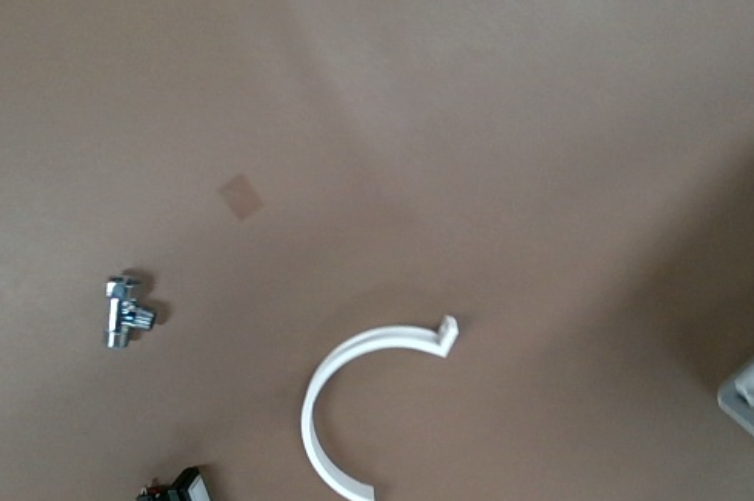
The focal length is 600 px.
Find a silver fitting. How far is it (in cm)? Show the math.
Pixel: (128, 315)
Edge pixels: (110, 311), (155, 313)
Size in pixels = sqrt((155 - 110)^2 + (313 - 311)^2) = 45 px
Physical size ≈ 3.4 cm
Distance from the camera = focal length * physical size / size in pixels = 600 * 3.4 / 45 = 45.3 cm
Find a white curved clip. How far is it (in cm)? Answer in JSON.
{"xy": [385, 338], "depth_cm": 48.2}
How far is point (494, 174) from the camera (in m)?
0.450
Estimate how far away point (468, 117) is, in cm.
43.7
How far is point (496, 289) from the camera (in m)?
0.478
